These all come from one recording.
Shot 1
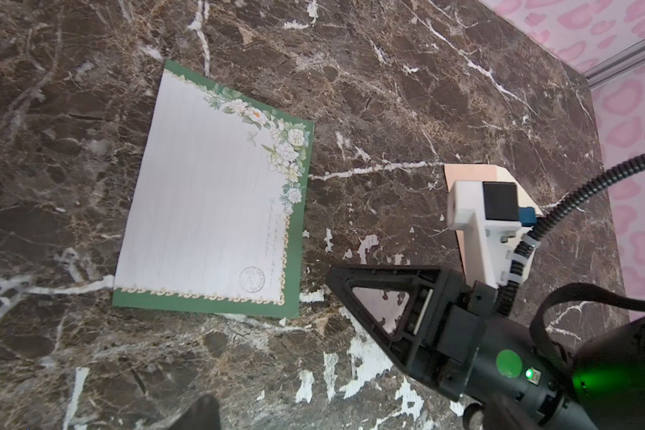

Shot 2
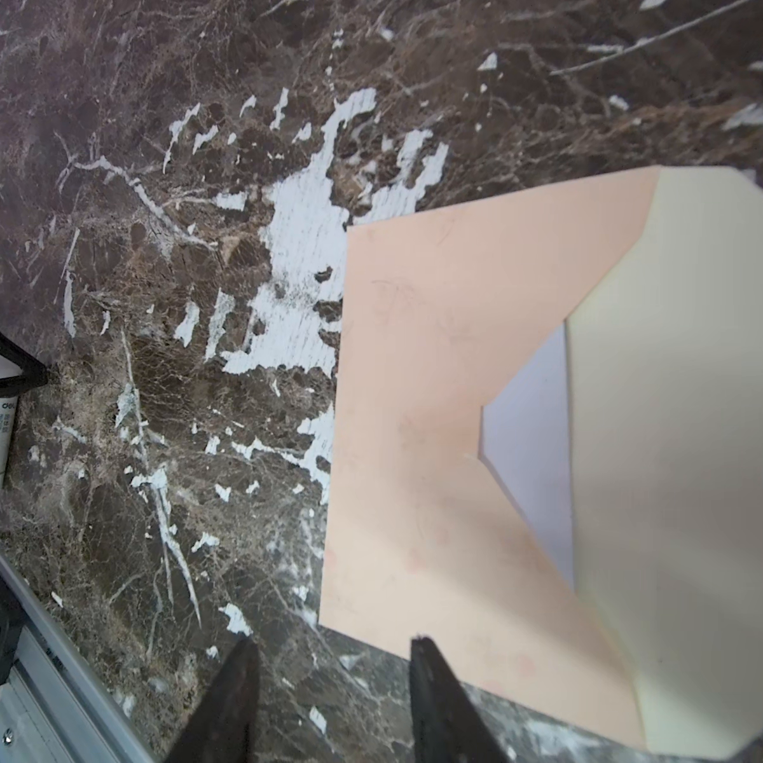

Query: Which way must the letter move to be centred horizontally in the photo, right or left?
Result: Left
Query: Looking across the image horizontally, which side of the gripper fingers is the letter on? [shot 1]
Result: Left
